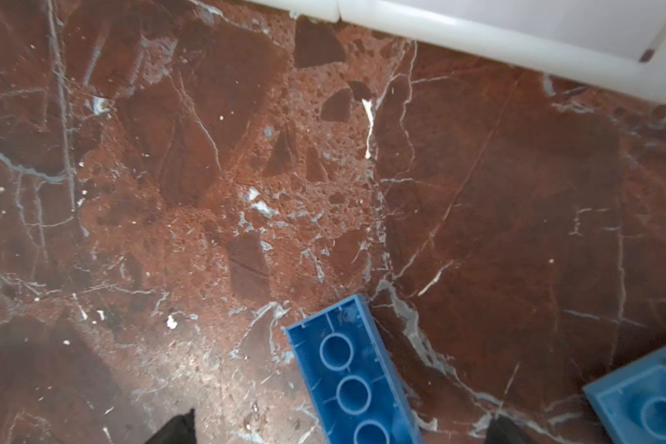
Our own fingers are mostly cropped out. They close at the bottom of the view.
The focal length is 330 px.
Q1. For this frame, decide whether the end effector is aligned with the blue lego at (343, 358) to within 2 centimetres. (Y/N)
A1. Y

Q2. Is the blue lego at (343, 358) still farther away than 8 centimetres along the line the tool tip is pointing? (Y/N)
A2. N

